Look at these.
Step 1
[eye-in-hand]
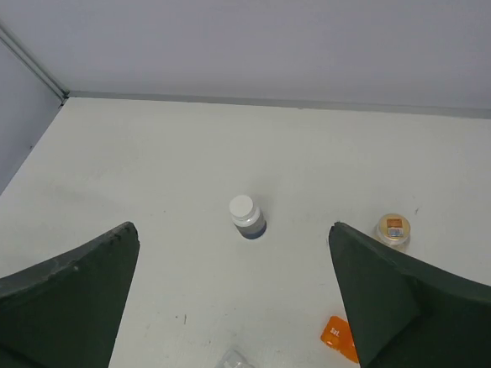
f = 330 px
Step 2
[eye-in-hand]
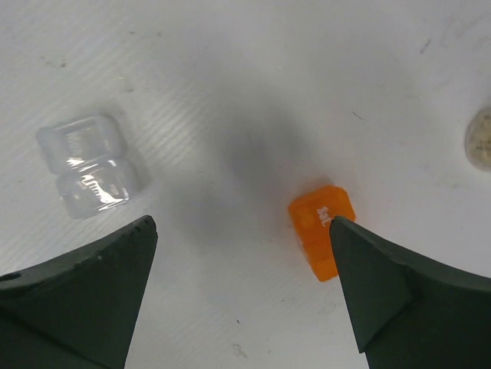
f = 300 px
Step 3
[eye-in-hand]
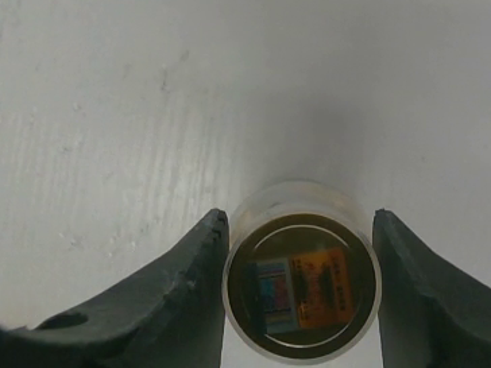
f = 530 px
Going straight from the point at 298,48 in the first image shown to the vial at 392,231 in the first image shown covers 0.37m.
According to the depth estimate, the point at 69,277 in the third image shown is 0.24m from the camera.
